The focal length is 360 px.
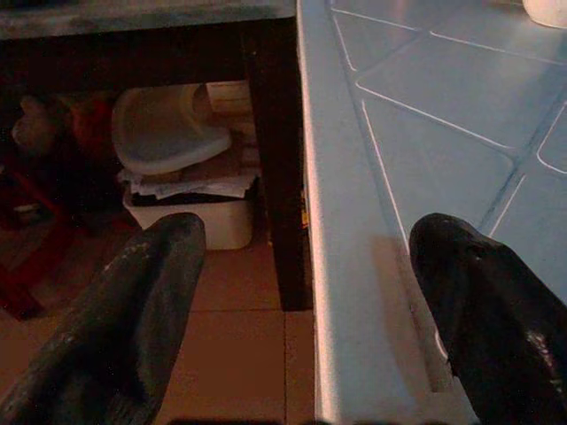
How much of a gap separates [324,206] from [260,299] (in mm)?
761

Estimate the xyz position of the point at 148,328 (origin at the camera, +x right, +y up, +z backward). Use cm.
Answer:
(-2.5, -2.1, -6.5)

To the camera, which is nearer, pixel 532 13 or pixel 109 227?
pixel 532 13

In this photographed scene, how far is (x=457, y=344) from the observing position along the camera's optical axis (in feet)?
0.25

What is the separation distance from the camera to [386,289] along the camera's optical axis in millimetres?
107

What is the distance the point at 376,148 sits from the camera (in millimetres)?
165

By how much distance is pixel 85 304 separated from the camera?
63 mm

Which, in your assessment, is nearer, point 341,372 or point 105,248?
point 341,372

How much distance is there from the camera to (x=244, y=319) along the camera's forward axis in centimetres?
84.5

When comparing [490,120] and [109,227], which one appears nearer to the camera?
[490,120]

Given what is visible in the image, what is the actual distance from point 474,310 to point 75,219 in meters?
1.08

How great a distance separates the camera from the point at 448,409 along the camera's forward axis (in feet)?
0.27

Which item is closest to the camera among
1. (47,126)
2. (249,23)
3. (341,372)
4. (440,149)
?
(341,372)

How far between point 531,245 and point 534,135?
7.2 cm

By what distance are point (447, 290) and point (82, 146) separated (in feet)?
3.50

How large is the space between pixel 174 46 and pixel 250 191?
1.567ft

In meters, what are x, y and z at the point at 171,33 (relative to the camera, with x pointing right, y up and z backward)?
(-0.119, 0.182, -0.364)

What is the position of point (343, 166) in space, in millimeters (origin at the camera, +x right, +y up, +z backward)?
(25, 20, -159)

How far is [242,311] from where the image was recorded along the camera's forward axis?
33.65 inches

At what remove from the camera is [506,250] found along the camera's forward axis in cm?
7.4

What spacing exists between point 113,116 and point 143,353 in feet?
3.20

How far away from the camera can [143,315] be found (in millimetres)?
63

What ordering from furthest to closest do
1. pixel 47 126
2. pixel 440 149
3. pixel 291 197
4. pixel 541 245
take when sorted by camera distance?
pixel 47 126
pixel 291 197
pixel 440 149
pixel 541 245
